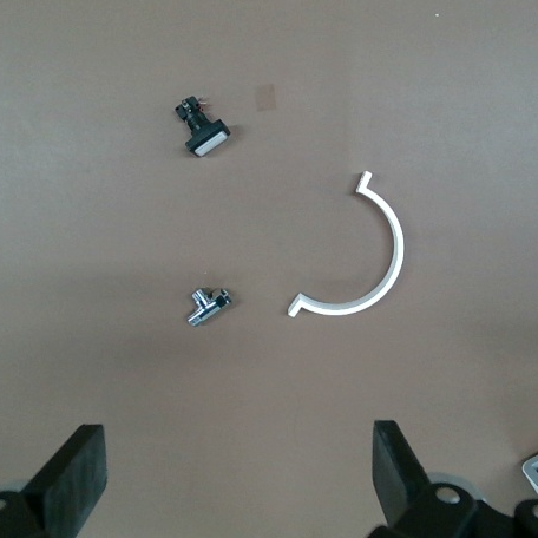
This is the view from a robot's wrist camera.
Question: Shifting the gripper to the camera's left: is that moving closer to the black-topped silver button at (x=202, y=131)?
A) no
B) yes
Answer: B

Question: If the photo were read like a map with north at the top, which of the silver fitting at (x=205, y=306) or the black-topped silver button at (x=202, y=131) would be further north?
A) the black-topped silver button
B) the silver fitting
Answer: A

